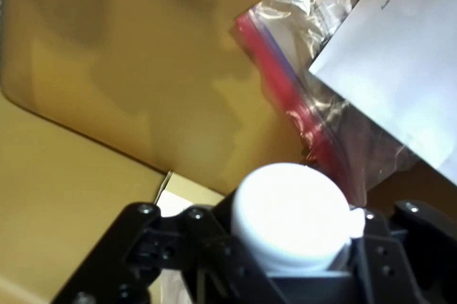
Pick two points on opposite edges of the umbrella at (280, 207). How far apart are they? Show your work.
Real size: about 3.8 cm
Edge pixels: (249, 175), (333, 261)
Size in the image = sqrt((333 - 249)^2 + (261 - 175)^2) = 120 px
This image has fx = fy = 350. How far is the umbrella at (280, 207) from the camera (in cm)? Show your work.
Depth = focal length * real size / size in the image = 350 * 3.8 / 120 = 11.1 cm
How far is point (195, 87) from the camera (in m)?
0.420
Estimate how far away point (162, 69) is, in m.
0.419
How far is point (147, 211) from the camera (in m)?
0.123
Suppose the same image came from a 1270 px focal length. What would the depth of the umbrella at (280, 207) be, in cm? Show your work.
Depth = focal length * real size / size in the image = 1270 * 3.8 / 120 = 40.2 cm
